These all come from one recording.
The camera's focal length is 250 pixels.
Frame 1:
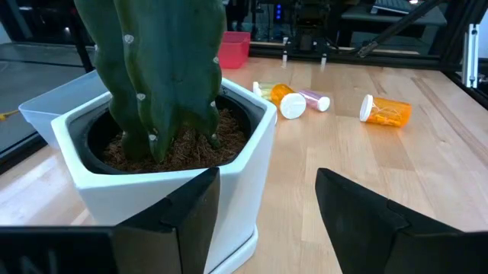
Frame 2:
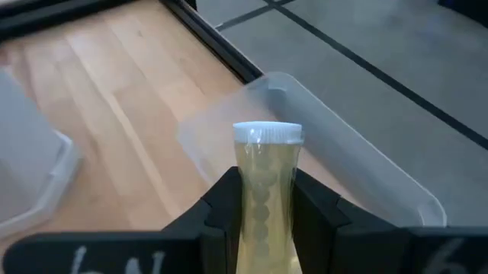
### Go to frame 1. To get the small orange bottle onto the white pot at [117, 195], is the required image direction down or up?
Down.

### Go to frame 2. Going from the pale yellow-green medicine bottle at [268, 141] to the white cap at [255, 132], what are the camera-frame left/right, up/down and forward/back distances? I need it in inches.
Left by 0.2 inches, up by 0.1 inches and forward by 0.1 inches.

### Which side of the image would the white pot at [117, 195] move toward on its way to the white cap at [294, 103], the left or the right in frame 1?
Right.

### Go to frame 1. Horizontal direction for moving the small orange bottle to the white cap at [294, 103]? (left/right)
Left.

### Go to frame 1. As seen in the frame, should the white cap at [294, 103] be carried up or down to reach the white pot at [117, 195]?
Down.

